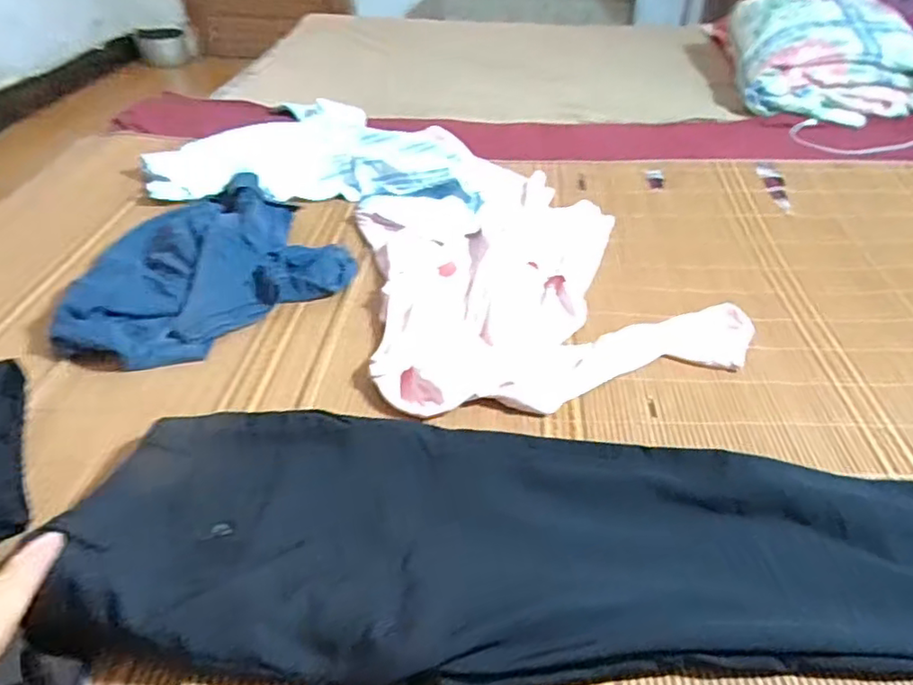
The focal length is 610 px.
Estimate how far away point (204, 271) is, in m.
0.776
